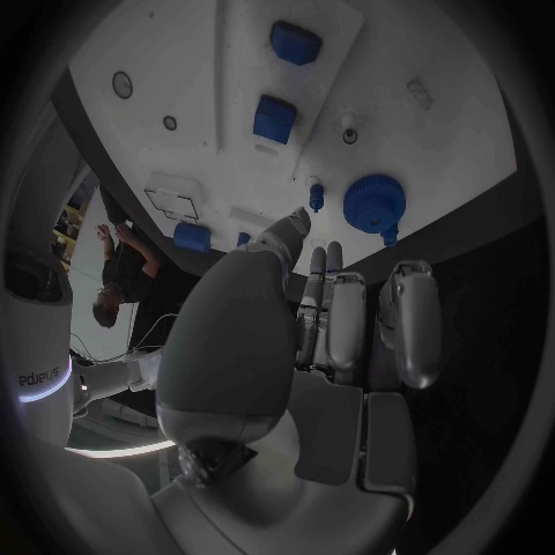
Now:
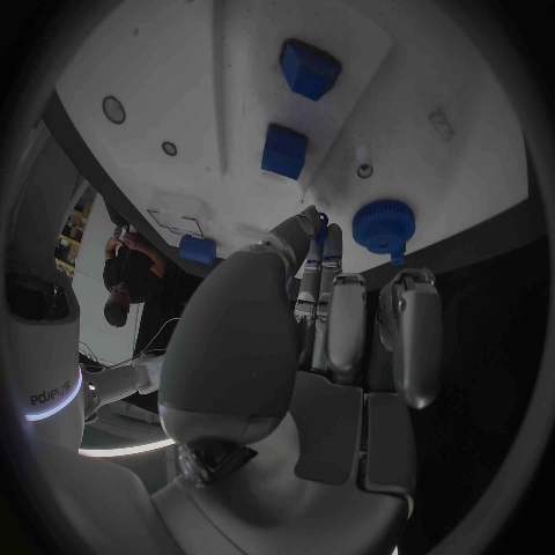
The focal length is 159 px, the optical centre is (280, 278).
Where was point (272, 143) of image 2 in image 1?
[263, 109]
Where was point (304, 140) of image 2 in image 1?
[293, 110]
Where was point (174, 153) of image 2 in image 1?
[173, 127]
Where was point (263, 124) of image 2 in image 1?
[255, 96]
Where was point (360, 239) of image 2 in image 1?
[351, 217]
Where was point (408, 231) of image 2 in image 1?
[399, 208]
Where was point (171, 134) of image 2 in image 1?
[173, 108]
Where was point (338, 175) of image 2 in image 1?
[326, 148]
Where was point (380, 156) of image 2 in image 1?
[366, 127]
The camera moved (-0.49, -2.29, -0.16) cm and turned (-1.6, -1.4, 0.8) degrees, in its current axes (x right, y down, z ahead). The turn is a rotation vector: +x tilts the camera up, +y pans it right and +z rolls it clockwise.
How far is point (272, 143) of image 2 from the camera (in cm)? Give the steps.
Match in image 1: (263, 109)
Lens distortion: too large to triangulate
Depth by eye: about 6.8 cm
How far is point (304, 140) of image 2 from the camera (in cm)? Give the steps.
Match in image 1: (293, 110)
Lens distortion: too large to triangulate
Depth by eye: about 7.3 cm
